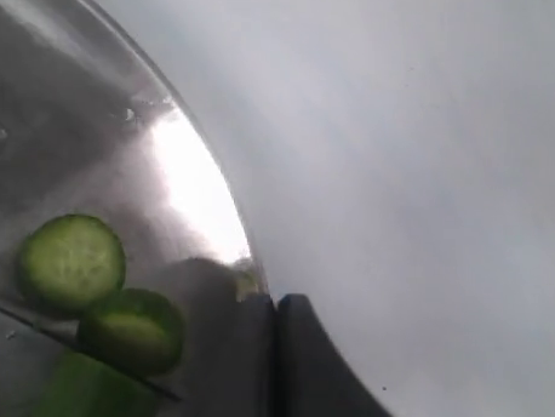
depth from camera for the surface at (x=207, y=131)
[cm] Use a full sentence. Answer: The surface at (x=207, y=131) sits 20 cm from the camera.
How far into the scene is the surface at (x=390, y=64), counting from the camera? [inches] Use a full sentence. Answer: The surface at (x=390, y=64) lies at roughly 11 in from the camera.
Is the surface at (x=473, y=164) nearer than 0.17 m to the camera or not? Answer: No
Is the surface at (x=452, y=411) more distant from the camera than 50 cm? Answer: No
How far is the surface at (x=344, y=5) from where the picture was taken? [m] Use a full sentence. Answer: The surface at (x=344, y=5) appears at a camera distance of 0.27 m.
